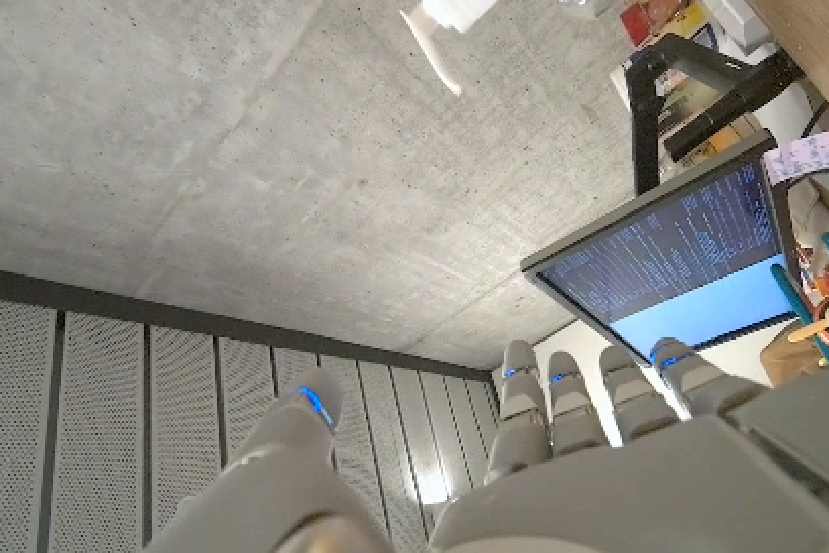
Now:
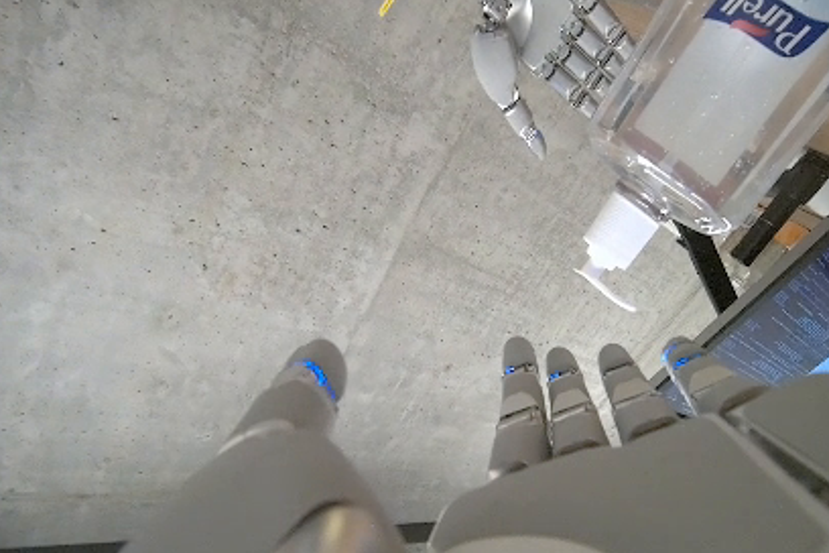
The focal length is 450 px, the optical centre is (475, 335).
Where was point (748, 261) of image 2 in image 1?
[677, 155]
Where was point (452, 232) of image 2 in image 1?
[390, 15]
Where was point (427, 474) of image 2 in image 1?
[323, 289]
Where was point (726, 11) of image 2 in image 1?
out of view
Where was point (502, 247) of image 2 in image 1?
[448, 59]
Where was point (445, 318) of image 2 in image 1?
[367, 123]
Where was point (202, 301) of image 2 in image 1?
out of view
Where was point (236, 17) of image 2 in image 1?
out of view
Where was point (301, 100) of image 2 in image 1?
out of view
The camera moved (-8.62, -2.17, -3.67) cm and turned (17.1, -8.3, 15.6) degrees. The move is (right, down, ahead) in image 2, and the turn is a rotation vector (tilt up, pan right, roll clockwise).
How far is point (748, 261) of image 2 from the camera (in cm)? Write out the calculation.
Same point in image 1: (677, 155)
Lens distortion: small, but non-square pixels can throw off triangulation
Estimated depth: about 70.9 cm
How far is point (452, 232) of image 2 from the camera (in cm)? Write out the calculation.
Same point in image 1: (390, 15)
Lens distortion: small, but non-square pixels can throw off triangulation
Estimated depth: about 109.9 cm
